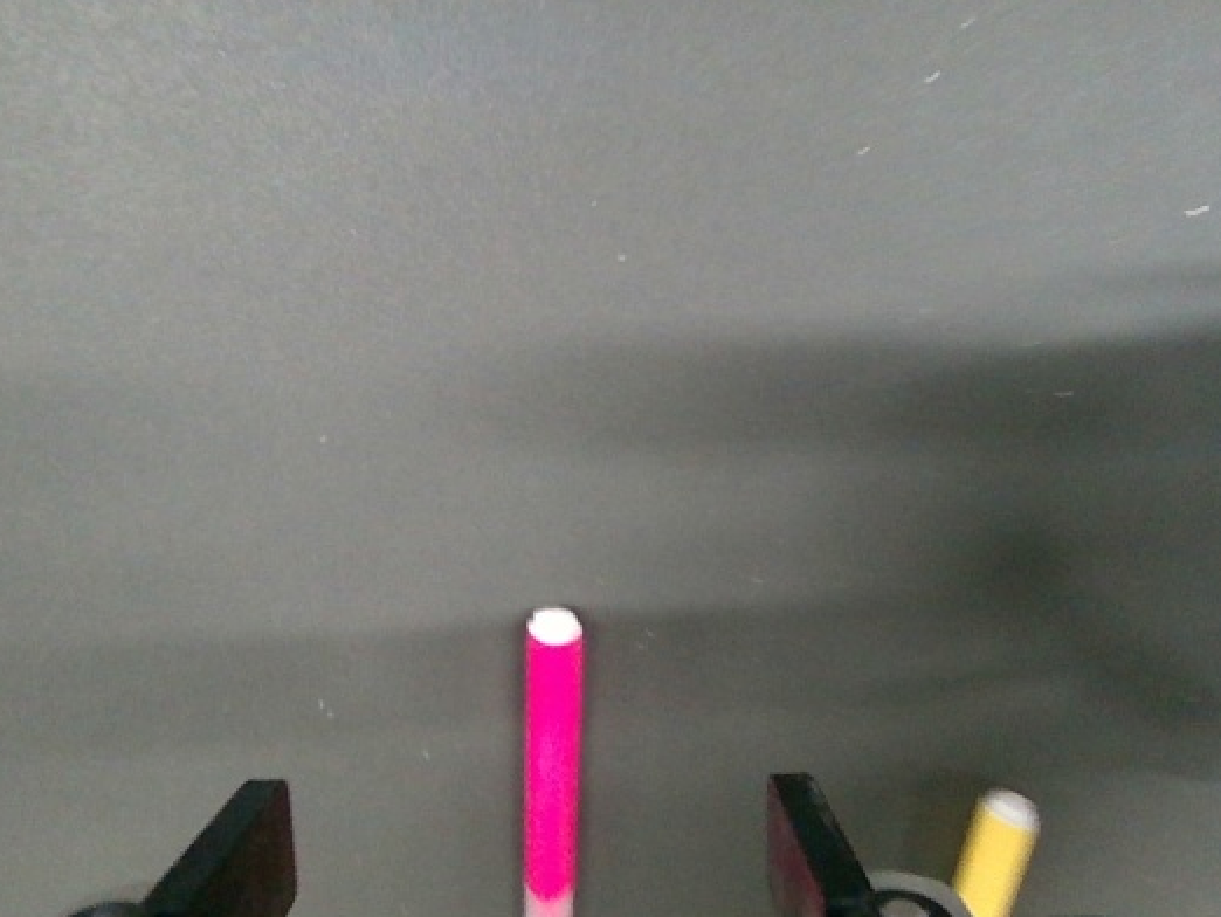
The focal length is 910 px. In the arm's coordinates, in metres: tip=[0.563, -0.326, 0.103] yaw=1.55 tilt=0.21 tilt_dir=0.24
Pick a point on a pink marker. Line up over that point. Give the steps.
Pink marker: at (553, 632)
Where the gripper would land: (533, 616)
Offset right in the image ≈ 0.006 m
Offset up in the image ≈ -0.004 m
Image right, in the arm's axes = (cos(yaw), sin(yaw)) = (cos(1.55), sin(1.55)) = (0.021, 1.000)
Image up, in the arm's axes = (-sin(yaw), cos(yaw)) = (-1.000, 0.021)
Move = offset right × image right + offset up × image up = 0.006 × (0.021, 1.000) + (-0.004) × (-1.000, 0.021) = (0.004, 0.006) m
Goal = tip + move = (0.563, -0.326) + (0.004, 0.006) = (0.567, -0.320) m
Length of the move = √(0.004² + 0.006²) = 0.007 m
Lined up already (within 0.02 m)? 0.007 < 0.02, so yes
